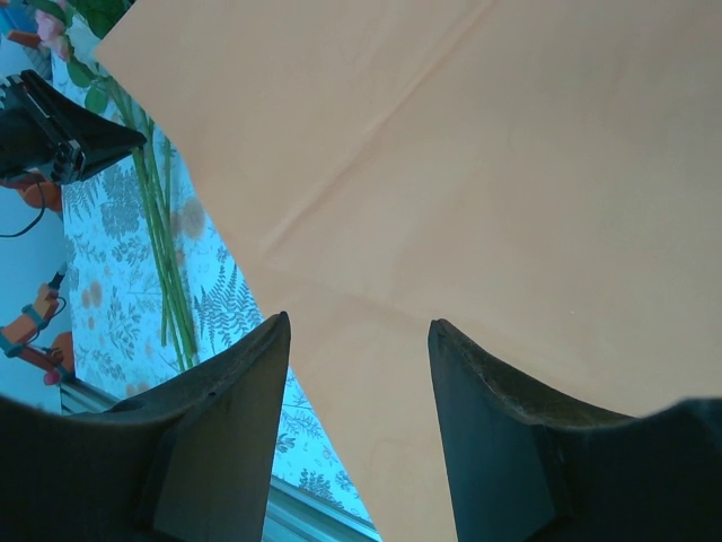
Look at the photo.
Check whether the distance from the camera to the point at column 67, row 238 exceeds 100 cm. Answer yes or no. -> No
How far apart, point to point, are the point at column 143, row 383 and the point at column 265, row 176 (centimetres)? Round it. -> About 36 cm
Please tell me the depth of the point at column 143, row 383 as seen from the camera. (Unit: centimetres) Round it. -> About 58 cm
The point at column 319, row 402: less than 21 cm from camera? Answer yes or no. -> No
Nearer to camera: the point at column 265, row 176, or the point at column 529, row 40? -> The point at column 529, row 40
